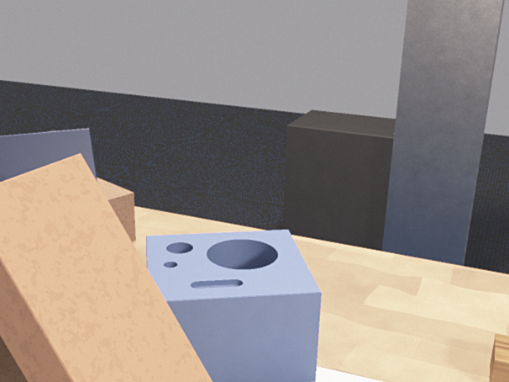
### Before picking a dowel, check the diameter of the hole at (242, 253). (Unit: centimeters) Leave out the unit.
4.5

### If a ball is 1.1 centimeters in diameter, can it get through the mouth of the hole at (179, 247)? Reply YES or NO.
YES.

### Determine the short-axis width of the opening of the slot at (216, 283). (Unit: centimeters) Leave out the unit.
0.9

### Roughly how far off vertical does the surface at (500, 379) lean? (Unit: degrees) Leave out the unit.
0

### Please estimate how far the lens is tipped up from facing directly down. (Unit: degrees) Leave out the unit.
70

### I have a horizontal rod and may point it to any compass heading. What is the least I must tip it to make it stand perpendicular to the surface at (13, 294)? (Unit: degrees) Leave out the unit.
0

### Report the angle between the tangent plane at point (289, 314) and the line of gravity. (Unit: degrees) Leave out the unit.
0

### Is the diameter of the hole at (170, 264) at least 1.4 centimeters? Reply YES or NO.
NO.

